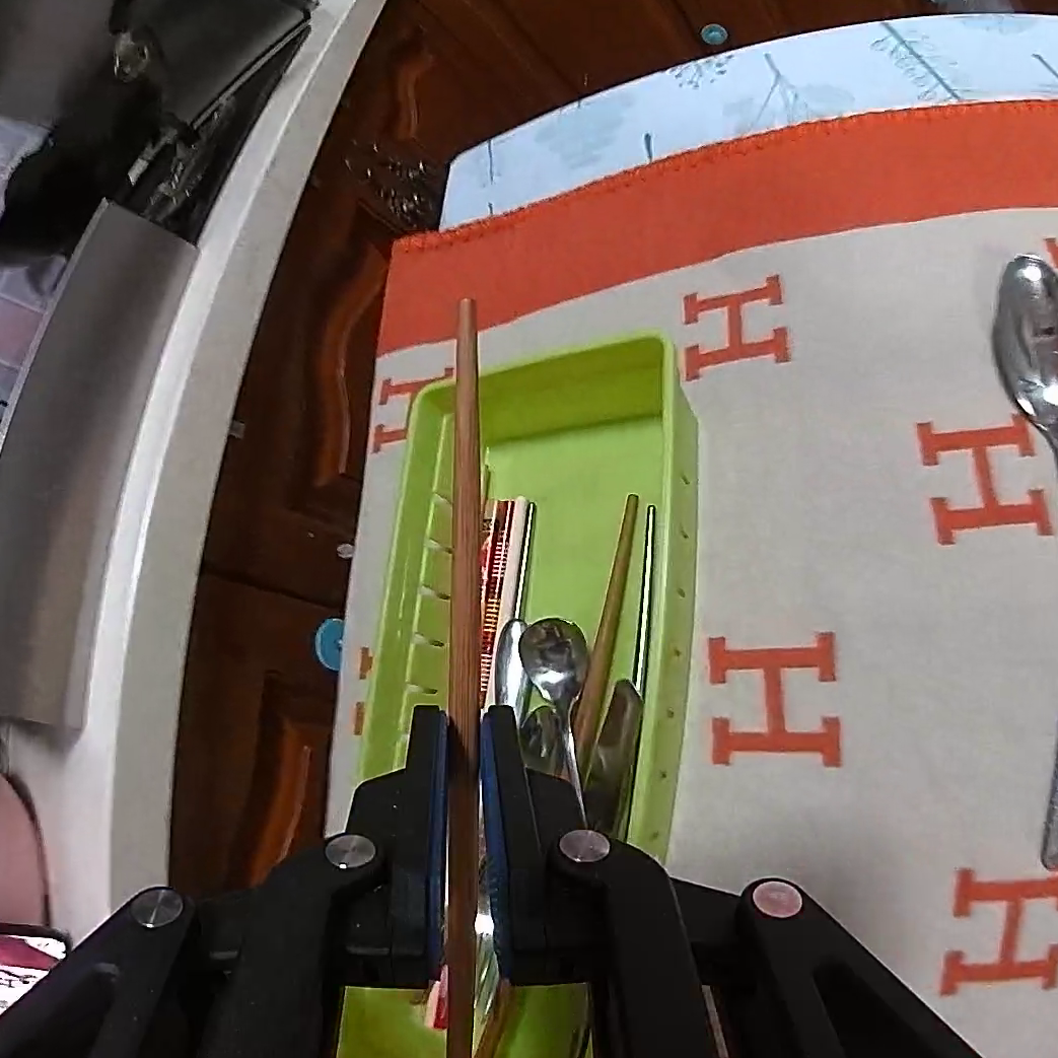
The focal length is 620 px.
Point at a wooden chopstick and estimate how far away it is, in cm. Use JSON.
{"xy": [584, 720], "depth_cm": 21.7}
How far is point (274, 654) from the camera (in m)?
0.39
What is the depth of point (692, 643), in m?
0.21
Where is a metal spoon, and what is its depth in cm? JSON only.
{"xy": [551, 647], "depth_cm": 22.1}
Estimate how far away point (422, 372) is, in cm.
33.0
